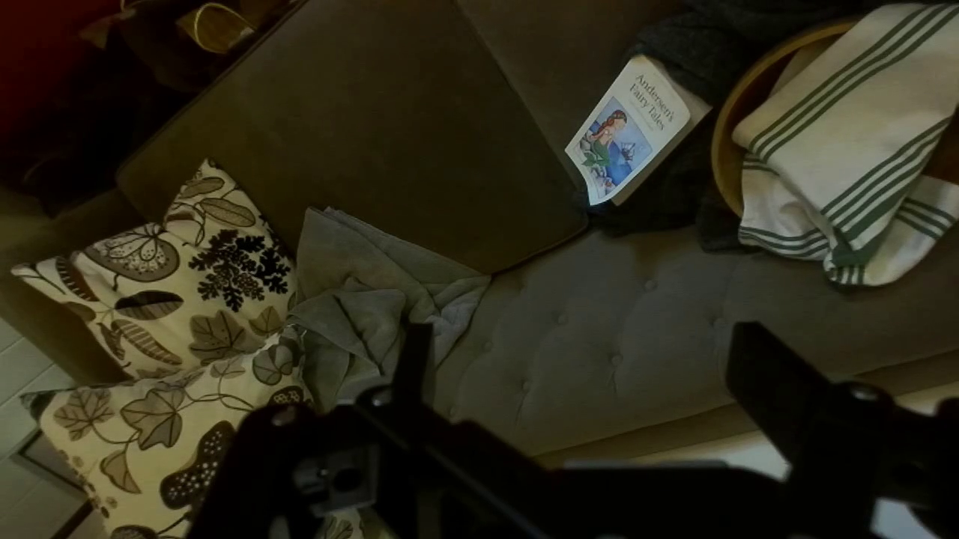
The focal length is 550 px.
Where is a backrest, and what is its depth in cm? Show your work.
Position in the image: (569, 351)
Opposite edges: (675, 231), (719, 406)
Span in the image = √((719 - 675)² + (406 - 231)²) = 180 px
Real span ≈ 28.5 cm
Distance = focal length × real span / span in the image = 550 × 28.5 / 180 = 87.1 cm
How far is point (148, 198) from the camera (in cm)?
111.0
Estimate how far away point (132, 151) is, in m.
1.119
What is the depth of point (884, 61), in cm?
60.5
